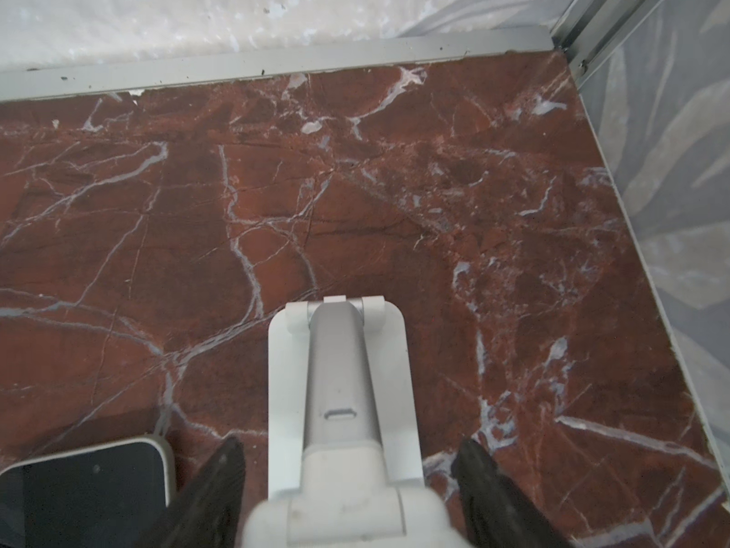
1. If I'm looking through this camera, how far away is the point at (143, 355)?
14cm
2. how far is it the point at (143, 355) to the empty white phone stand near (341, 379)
11cm
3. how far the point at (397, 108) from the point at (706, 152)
19cm
